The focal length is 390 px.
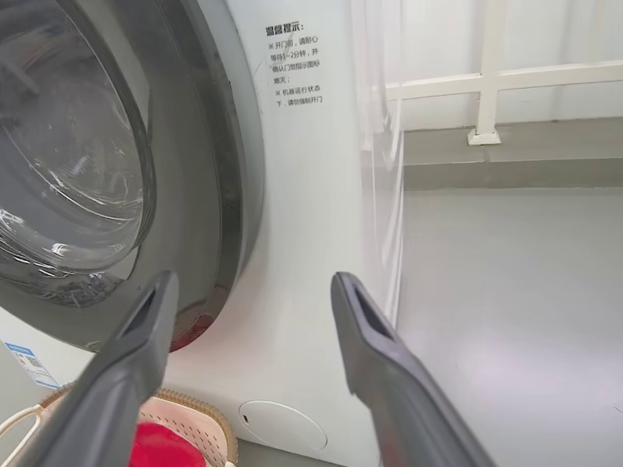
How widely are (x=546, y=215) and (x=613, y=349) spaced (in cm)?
41.6

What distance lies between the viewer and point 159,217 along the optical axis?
288 millimetres

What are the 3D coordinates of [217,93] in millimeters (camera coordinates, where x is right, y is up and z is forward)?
(-57, 84, 231)

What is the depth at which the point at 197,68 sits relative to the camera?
22.2cm

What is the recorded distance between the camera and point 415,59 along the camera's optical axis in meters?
1.21

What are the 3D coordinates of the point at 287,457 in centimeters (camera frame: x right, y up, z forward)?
(-3.4, -32.1, 54.5)

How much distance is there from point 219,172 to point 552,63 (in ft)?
3.98

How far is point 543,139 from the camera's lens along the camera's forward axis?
119.3 centimetres

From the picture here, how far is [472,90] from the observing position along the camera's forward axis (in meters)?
1.18

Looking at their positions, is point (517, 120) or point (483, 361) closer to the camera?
point (483, 361)

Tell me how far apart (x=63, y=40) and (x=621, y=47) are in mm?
1301

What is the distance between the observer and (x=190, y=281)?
12.29 inches

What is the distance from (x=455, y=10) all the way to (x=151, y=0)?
112.7 centimetres

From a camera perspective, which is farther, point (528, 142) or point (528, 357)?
point (528, 142)

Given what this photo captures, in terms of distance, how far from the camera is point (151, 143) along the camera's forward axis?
25.2 cm

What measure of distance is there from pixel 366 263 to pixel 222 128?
0.16 metres

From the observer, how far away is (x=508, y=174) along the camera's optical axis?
1131mm

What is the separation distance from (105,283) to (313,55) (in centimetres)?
30.6

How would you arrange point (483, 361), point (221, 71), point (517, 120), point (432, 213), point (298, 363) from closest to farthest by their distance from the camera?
point (221, 71) < point (298, 363) < point (483, 361) < point (432, 213) < point (517, 120)

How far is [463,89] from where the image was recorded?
46.53 inches

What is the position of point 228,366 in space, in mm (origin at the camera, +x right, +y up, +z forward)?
(-97, -156, 443)

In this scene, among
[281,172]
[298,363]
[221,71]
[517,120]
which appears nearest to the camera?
[221,71]

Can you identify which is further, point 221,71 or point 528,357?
point 528,357
